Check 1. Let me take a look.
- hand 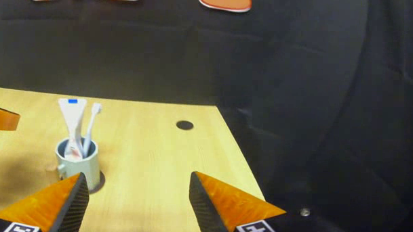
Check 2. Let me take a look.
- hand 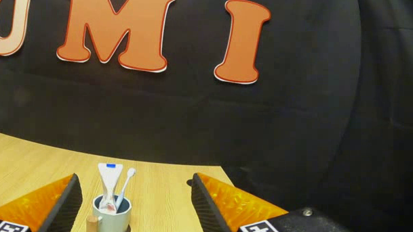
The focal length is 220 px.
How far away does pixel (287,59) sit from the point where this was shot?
About 71.2 cm
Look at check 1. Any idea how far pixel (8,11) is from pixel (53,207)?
About 74.0 cm
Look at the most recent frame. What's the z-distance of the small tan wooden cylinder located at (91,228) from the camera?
About 32.4 cm
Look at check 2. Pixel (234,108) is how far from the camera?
About 73.7 cm
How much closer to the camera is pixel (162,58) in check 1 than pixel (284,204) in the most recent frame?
17.8 cm
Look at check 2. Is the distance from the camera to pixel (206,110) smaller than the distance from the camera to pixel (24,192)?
No
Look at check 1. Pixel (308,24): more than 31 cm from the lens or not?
Yes
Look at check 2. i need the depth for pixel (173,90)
About 66.9 cm
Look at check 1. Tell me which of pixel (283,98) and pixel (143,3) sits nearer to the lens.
Pixel (143,3)
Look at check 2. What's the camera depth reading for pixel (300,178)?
About 76.0 cm
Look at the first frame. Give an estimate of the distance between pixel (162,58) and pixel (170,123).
About 22.2 cm
